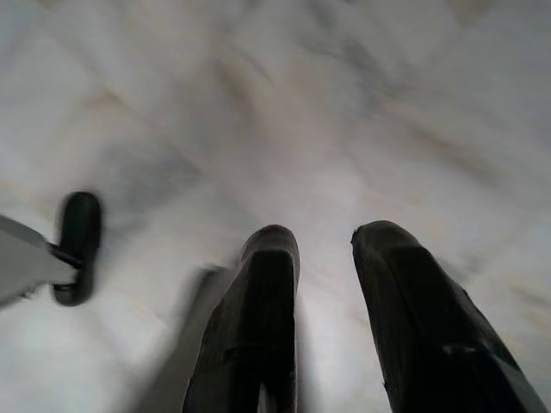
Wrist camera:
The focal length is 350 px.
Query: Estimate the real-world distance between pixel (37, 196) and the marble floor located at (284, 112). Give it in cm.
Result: I get 47.8 cm.
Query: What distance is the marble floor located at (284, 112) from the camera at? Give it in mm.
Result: Estimated at 636 mm.
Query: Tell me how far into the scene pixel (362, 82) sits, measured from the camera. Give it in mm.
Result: Roughly 637 mm from the viewpoint.
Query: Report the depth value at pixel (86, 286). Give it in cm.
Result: Pixel (86, 286) sits about 60.1 cm away.
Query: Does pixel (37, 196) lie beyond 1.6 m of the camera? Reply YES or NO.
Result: NO
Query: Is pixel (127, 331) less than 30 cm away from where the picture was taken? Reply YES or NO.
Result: NO
